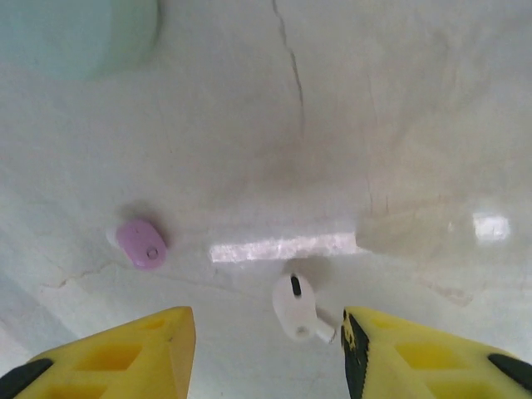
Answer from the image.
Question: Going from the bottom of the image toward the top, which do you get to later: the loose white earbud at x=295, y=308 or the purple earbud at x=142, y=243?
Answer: the purple earbud

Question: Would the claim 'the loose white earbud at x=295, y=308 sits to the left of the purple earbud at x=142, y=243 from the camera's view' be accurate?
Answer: no

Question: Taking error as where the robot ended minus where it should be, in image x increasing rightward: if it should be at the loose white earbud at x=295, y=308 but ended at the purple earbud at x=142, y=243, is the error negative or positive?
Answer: negative

